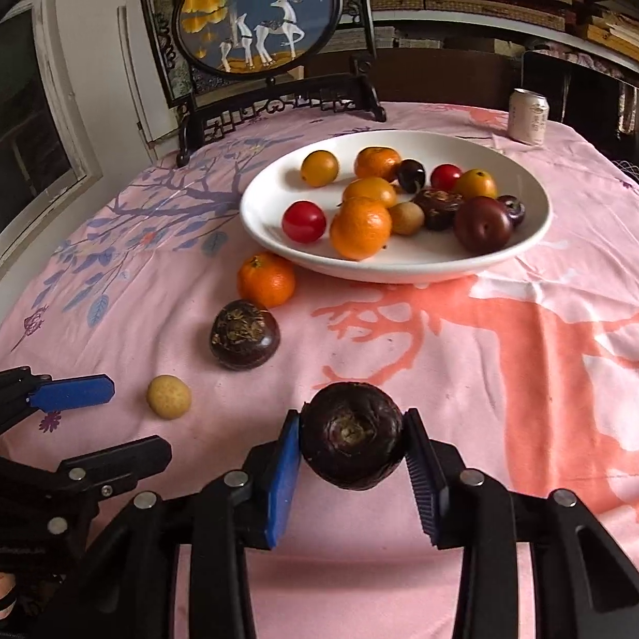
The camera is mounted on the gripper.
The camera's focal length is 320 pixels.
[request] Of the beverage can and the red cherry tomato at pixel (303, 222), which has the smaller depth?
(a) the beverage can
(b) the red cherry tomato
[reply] b
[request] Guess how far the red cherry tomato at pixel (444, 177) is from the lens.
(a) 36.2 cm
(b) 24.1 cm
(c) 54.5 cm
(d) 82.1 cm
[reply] b
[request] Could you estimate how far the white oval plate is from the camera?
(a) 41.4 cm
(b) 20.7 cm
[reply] b
